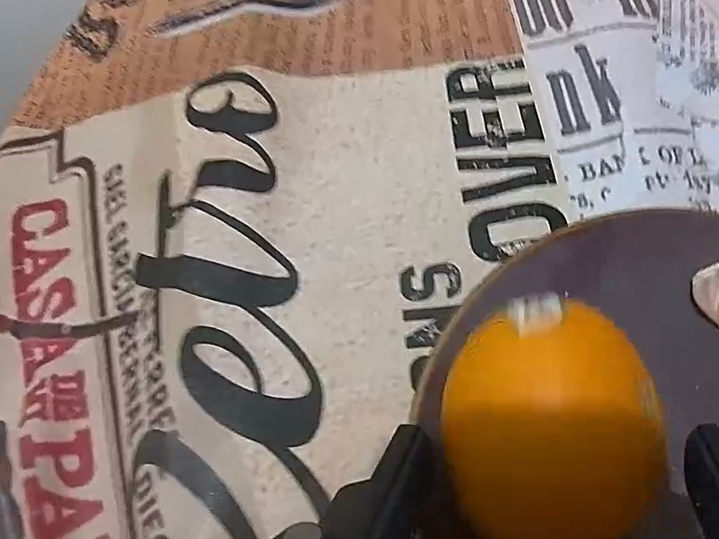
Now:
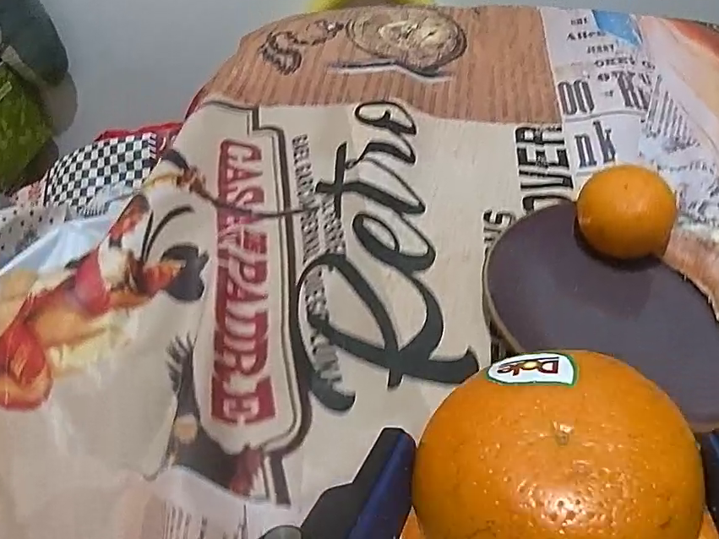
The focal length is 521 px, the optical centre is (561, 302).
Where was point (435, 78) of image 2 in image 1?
[314, 8]
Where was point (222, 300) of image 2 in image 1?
out of view
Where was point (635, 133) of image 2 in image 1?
[647, 62]
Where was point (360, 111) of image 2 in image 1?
[192, 101]
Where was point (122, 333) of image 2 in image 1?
out of view
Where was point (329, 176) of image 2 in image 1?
[149, 245]
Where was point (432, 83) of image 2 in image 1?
[308, 17]
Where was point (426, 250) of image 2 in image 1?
[307, 385]
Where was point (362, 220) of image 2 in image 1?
[196, 345]
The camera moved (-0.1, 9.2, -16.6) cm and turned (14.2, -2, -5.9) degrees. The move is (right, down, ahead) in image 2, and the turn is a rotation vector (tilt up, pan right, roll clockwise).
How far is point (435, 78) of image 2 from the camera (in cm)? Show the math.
In image 1: (314, 8)
Lens distortion: too large to triangulate
Depth by eye ≈ 45.3 cm
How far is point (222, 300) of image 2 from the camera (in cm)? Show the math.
In image 1: out of view, so can't triangulate
Depth by eye ≈ 24.9 cm
